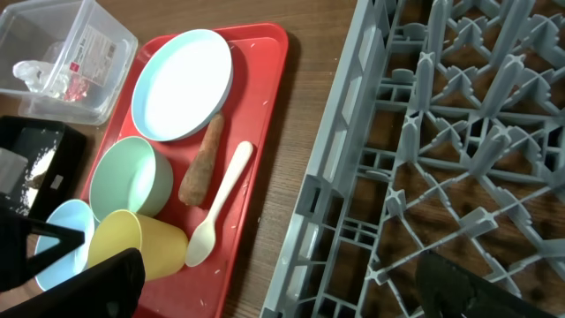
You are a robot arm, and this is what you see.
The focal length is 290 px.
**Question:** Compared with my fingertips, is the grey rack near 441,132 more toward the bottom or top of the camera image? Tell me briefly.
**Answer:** The grey rack near 441,132 is nearer the top of the camera image than the fingertips.

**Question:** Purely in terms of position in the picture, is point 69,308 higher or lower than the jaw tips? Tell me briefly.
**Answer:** Point 69,308 is lower in the picture.

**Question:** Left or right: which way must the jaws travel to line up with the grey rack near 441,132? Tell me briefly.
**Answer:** My answer: right.

